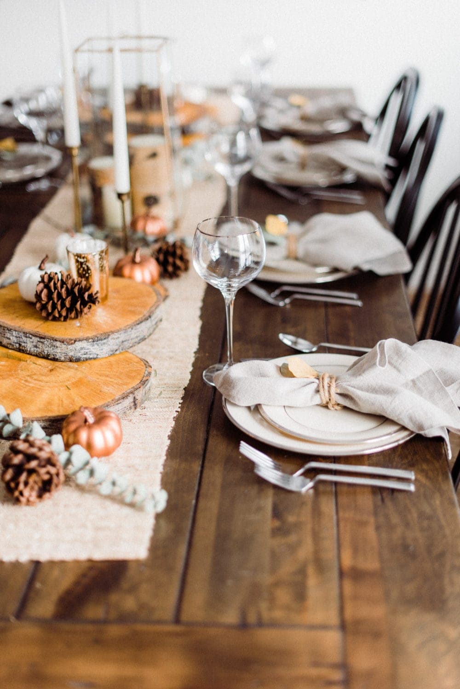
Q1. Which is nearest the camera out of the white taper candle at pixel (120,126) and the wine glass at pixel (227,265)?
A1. the wine glass

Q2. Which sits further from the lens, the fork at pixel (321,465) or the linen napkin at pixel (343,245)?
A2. the linen napkin

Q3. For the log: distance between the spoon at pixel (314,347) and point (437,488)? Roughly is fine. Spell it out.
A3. one foot

